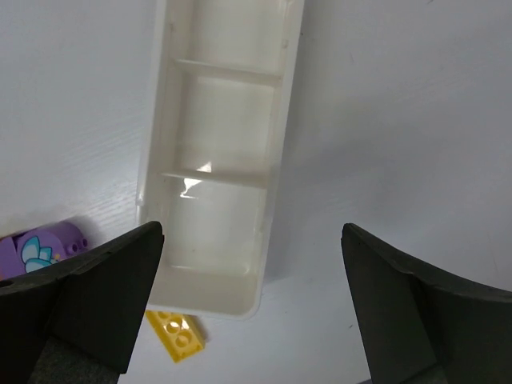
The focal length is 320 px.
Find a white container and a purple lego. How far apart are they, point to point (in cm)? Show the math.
White container: at (225, 54), depth ~ 27.0 cm
Purple lego: at (29, 251), depth ~ 25.5 cm
Difference in the image plane ~ 23.1 cm
Depth difference = 27.0 - 25.5 = 1.5 cm
Distance = sqrt(difference in the image plane**2 + depth difference**2) = sqrt(23.1**2 + 1.5**2) = 23.1 cm
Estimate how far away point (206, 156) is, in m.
0.277
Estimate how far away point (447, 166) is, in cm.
28.9
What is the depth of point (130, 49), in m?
0.271
